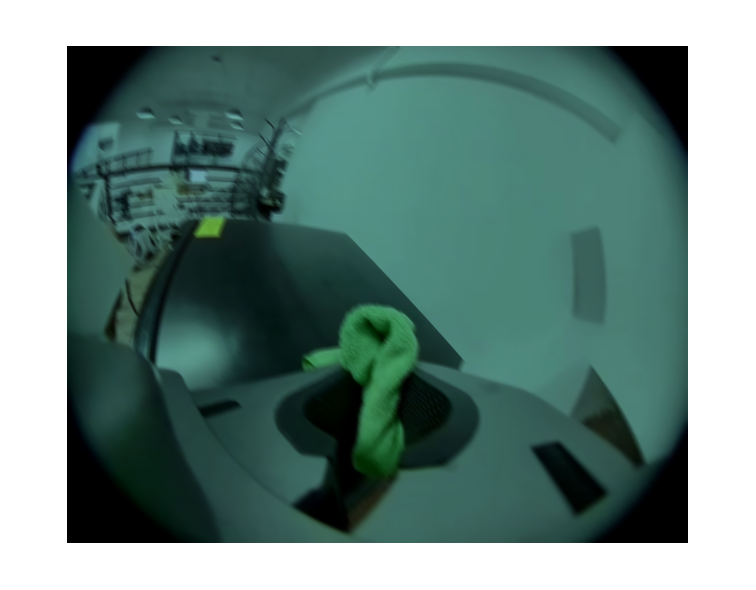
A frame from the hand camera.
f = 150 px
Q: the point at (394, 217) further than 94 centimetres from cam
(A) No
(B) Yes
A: A
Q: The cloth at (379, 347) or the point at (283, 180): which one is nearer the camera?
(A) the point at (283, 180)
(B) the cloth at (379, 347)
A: B
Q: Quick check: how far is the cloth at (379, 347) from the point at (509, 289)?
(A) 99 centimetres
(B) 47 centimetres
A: B
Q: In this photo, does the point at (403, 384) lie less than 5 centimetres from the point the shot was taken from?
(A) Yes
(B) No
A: B
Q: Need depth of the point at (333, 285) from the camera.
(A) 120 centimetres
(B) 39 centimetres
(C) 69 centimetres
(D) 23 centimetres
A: D
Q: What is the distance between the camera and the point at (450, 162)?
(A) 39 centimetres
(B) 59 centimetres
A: A
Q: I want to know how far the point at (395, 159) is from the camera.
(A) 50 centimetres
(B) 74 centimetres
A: A
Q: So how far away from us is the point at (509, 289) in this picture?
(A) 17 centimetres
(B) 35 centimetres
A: B
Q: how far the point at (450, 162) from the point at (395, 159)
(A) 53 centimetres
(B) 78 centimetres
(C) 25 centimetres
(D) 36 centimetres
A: C
